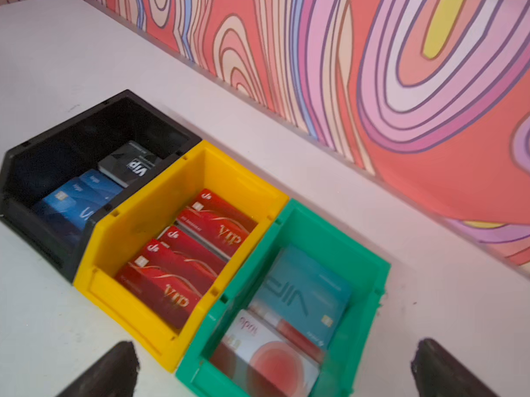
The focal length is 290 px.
Q: With the green bin at pixel [299, 227] as the goal, is the required motion of the yellow bin at pixel [138, 220] to the left or to the right in the image?
A: right
Q: Hey, quick question: would the yellow bin at pixel [138, 220] be too wide for the gripper if the fingers open to 6.2 cm? Return a boolean.
A: true
